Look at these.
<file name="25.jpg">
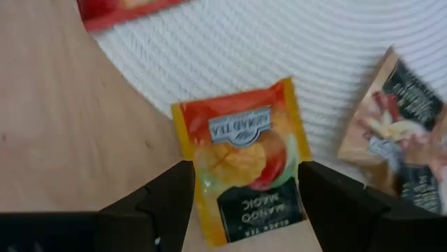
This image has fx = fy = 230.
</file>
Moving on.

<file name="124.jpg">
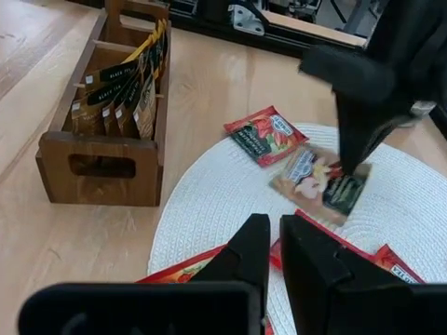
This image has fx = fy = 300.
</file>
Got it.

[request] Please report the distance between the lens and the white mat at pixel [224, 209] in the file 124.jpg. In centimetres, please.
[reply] 25.0 cm.
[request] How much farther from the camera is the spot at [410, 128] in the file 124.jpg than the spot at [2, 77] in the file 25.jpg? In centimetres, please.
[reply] 30.6 cm.
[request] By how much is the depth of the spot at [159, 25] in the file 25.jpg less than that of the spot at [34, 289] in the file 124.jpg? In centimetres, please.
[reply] 6.9 cm.
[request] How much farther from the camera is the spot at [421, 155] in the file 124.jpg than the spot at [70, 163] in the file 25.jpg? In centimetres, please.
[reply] 25.8 cm.
